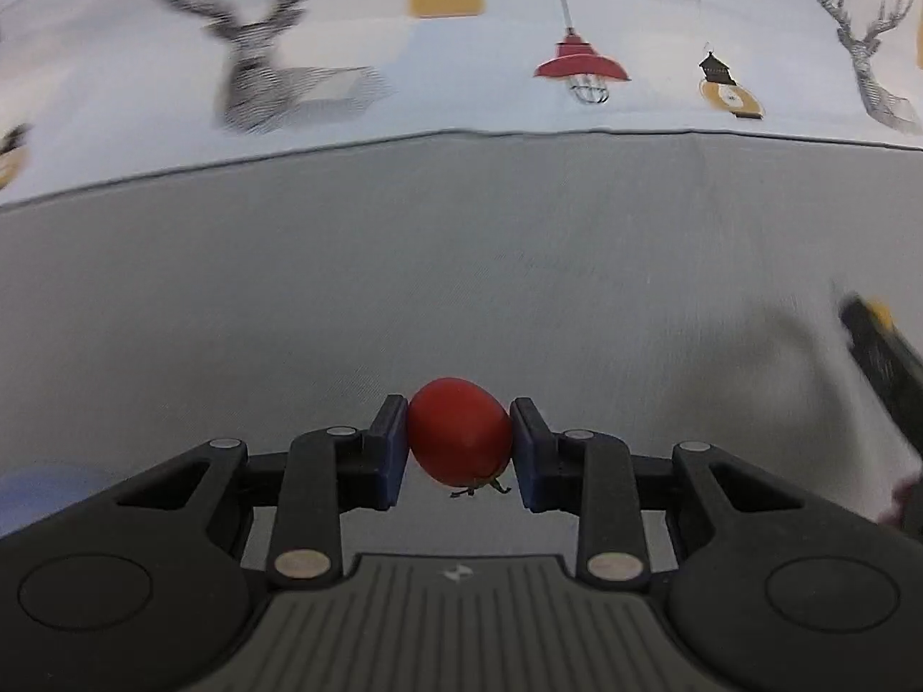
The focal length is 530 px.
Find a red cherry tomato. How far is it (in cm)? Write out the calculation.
Pixel: (459, 430)
Endpoints: (459, 378), (459, 487)
Apparent size = 487 − 378 = 109 px
Actual size ≈ 2.9 cm
Depth = focal length × actual size ÷ apparent size = 530 × 2.9 ÷ 109 = 14.1 cm
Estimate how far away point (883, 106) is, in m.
0.415
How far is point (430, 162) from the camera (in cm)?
32.0
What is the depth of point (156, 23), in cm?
33.8
